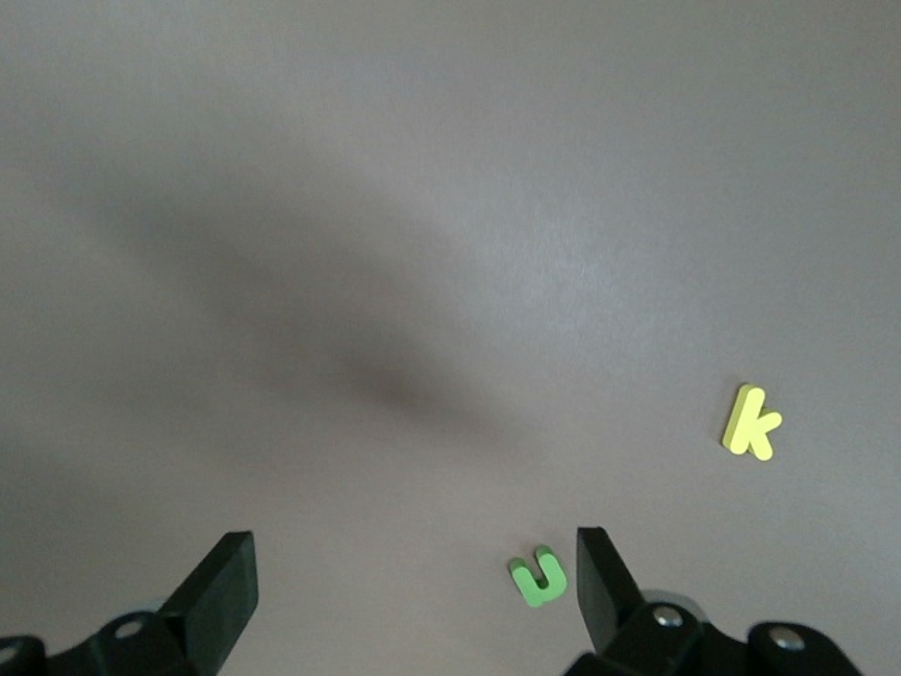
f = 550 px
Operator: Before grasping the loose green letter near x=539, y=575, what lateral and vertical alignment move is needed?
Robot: right 5.5 cm; down 7.1 cm
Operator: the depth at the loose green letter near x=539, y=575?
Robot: roughly 27.3 cm
